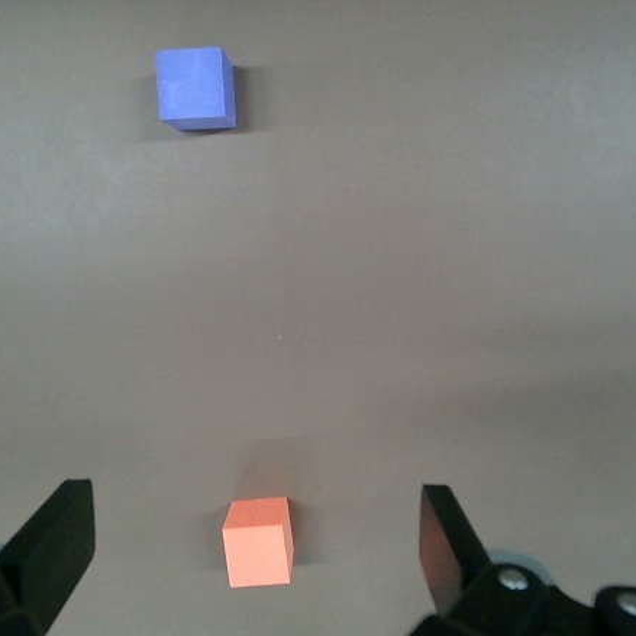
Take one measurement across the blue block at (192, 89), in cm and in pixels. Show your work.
Physical size ~ 6.6 cm
Edge pixels: (159, 92), (232, 86)
Size in pixels = sqrt((232 - 159)**2 + (92 - 86)**2) = 73 px
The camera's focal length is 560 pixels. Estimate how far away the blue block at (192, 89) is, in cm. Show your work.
Depth = focal length * physical size / size in pixels = 560 * 6.6 / 73 = 50.6 cm
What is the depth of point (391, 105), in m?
0.549
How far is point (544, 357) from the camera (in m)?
0.573
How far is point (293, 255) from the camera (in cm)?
57.1
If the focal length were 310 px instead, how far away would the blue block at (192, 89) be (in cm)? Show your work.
Depth = focal length * physical size / size in pixels = 310 * 6.6 / 73 = 28.0 cm
